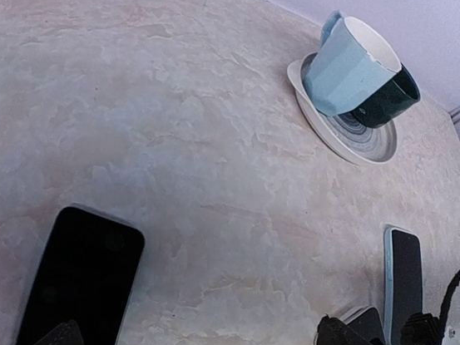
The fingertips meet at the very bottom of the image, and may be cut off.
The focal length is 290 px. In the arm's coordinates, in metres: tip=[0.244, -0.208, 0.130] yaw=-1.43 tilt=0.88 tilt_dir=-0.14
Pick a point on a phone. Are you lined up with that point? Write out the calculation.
Phone: at (87, 268)
Going straight down, the gripper lands at: (145, 323)
Error right in the image: about -0.045 m
Error up in the image: about 0.039 m
Image right, in the arm's axes = (cos(yaw), sin(yaw)) = (cos(-1.43), sin(-1.43)) = (0.140, -0.990)
Image up, in the arm's axes = (-sin(yaw), cos(yaw)) = (0.990, 0.140)
Move = error right * image right + error up * image up = -0.045 * (0.140, -0.990) + 0.039 * (0.990, 0.140) = (0.032, 0.050) m
Target = tip + move = (0.244, -0.208) + (0.032, 0.050) = (0.276, -0.158) m
Distance to move = sqrt(0.032^2 + 0.050^2) = 0.059 m
Lined up (within 0.02 m)? 0.059 >= 0.02, so no
